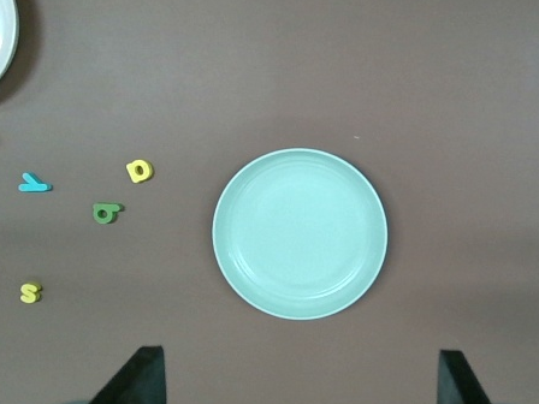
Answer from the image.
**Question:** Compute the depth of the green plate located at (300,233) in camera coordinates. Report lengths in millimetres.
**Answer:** Roughly 548 millimetres from the viewpoint.

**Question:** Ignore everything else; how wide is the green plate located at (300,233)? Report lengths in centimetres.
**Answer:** It measures about 20.0 centimetres.

